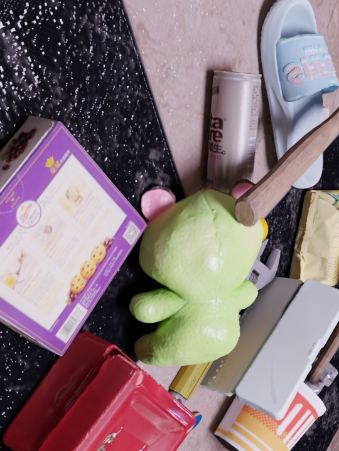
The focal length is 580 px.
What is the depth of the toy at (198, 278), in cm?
60.3
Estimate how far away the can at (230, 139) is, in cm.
64.6
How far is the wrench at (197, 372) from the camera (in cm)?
75.5
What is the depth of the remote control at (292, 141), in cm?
82.0
